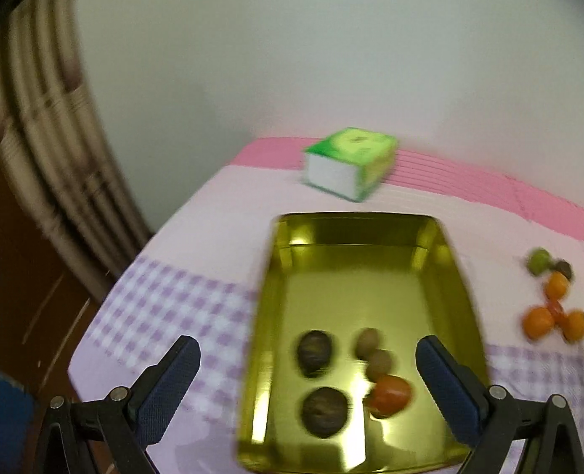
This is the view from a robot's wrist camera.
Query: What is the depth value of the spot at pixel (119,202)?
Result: ~89.4 cm
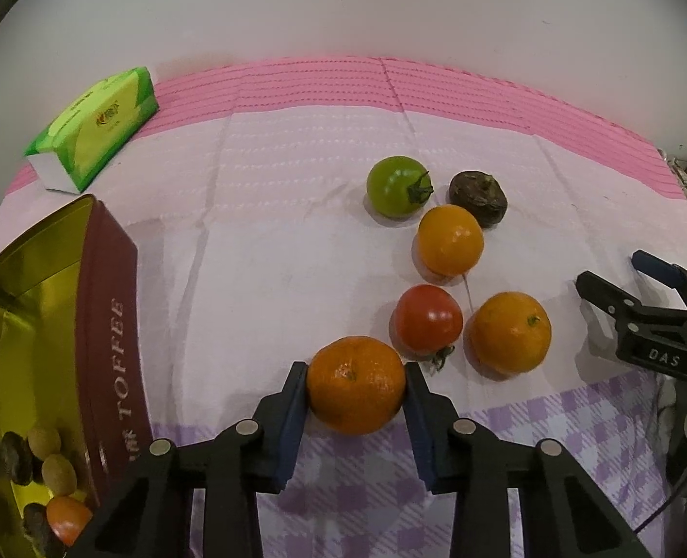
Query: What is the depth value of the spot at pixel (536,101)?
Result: ~29.9 cm
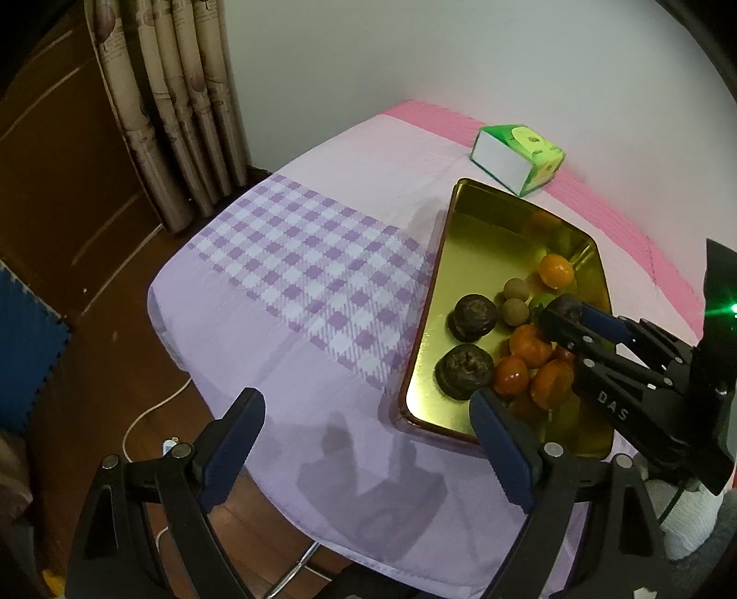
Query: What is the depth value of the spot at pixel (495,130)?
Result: ~30.1 cm
